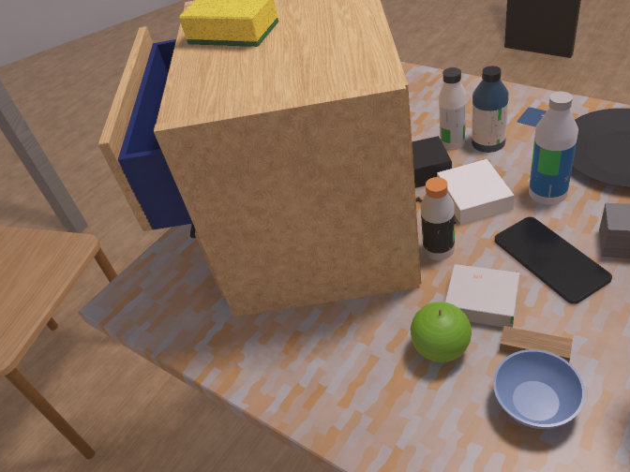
### Which is farther away in this picture, the bottle at x=553, y=152 or the spot at pixel x=596, y=63? Reply in plain English.
The spot at pixel x=596, y=63 is farther.

### does the camera sit more than 170cm from the block at x=534, y=342
(yes/no)
no

### How far away does the cube at x=624, y=230 sit from the point where this was shot, in cm? A rough figure will do. Reply in plain English.
The camera is 79cm from the cube at x=624, y=230.

### The box at x=484, y=294: less than 160cm from camera? (yes/no)
yes

